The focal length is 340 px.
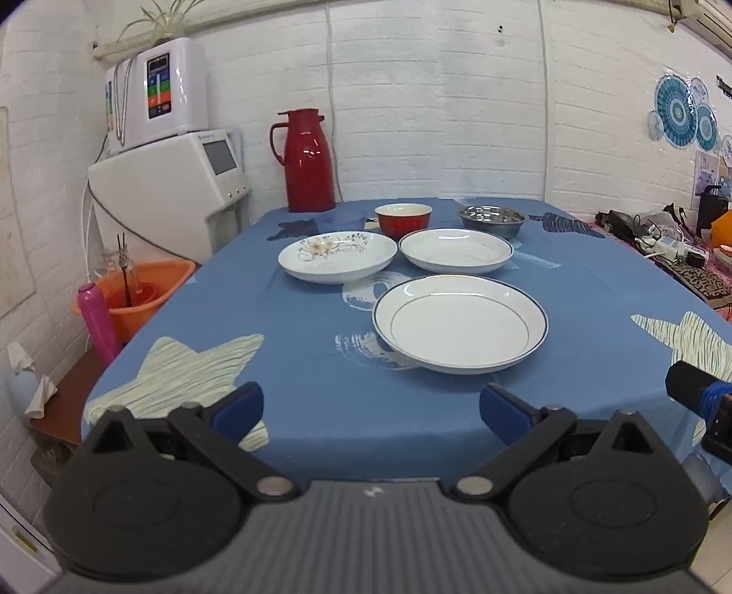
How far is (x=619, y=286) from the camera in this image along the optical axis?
44.0cm

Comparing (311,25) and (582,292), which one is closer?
(582,292)

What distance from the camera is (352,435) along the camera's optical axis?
0.246 metres

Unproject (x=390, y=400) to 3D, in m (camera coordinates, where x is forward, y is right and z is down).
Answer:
(0.278, 0.011, 0.081)

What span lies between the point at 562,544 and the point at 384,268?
1.615 ft

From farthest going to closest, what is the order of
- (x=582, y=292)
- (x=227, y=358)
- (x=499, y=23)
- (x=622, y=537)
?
(x=499, y=23) → (x=582, y=292) → (x=227, y=358) → (x=622, y=537)

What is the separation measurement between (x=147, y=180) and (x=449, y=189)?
2.929ft

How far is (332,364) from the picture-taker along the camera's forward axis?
1.063 feet

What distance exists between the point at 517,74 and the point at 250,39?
2.747 feet

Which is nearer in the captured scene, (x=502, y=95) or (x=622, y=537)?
(x=622, y=537)

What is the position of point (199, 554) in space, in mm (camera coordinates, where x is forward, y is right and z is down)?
(37, -28, 40)

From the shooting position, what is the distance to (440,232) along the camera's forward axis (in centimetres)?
58.7

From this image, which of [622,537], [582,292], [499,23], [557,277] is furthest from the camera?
[499,23]

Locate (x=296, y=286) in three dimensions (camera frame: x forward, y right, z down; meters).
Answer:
(0.483, -0.117, -0.026)

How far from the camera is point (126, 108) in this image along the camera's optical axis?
0.635 metres

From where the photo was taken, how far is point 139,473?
5.2 centimetres

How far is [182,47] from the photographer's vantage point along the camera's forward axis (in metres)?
0.591

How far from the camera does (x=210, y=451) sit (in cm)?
6.6

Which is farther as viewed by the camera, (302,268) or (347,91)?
(347,91)

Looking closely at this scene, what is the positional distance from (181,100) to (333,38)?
0.475m

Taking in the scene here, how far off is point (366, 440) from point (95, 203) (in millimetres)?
1047

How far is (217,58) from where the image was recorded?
77.3 centimetres

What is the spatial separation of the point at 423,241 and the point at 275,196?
63.6 cm
